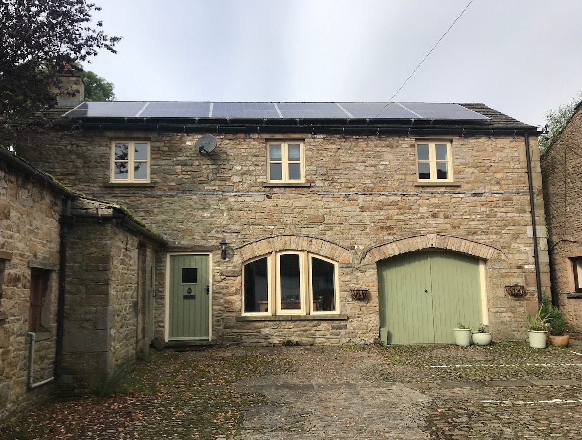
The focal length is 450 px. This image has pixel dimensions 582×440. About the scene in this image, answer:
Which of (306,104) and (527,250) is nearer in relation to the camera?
(527,250)

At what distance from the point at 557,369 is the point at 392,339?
3693 mm

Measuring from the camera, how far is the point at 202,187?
1098 centimetres

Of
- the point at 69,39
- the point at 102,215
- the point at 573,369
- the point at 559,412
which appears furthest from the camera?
the point at 69,39

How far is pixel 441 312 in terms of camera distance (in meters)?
11.1

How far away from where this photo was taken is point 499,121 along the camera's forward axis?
12.1 m

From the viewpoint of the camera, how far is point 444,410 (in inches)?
226

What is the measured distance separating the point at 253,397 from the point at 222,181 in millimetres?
5862

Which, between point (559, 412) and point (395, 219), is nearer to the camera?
point (559, 412)

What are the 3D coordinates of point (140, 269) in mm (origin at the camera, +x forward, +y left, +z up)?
(9234, 3074, -1018)

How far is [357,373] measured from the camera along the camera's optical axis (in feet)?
25.8

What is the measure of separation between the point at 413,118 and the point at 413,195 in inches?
77.5

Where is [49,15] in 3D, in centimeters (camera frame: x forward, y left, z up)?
(996, 534, 453)

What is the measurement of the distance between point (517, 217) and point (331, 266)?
16.0ft

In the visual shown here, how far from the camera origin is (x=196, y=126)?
11.0 meters

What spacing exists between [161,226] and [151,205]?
0.57 m

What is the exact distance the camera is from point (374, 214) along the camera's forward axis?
11148mm

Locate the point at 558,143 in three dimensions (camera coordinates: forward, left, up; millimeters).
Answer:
(12289, -7290, 2082)

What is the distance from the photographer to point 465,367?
8.29m

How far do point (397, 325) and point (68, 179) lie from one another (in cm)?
863

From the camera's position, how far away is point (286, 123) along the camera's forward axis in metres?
11.3

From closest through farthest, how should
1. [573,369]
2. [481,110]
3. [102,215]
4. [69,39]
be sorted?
[102,215]
[573,369]
[69,39]
[481,110]

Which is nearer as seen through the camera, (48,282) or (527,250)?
(48,282)
